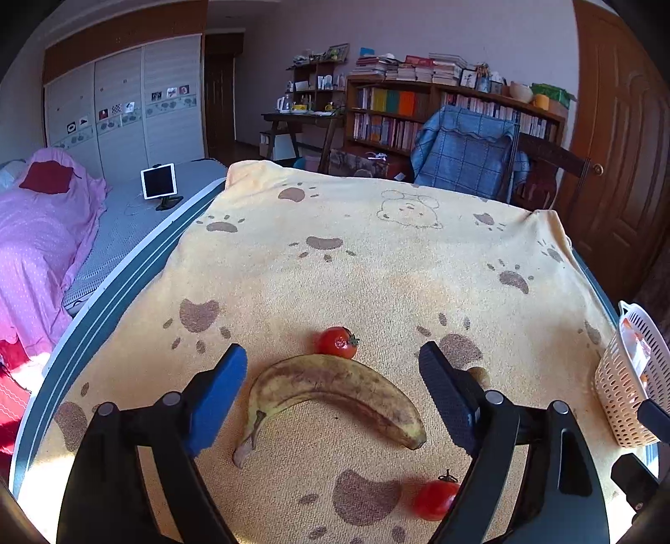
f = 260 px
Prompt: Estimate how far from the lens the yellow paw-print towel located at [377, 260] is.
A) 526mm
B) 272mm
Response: B

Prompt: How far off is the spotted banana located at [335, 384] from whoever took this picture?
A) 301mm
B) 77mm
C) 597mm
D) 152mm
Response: D

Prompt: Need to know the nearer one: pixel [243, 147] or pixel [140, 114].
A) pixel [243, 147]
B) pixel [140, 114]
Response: B

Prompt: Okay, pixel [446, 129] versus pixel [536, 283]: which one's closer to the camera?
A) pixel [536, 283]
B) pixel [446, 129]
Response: A

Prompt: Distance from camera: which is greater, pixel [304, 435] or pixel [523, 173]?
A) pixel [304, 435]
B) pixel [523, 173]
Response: B

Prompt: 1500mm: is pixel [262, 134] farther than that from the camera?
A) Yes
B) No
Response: A

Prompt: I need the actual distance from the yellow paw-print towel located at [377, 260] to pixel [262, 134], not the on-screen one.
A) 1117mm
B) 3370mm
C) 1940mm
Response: B

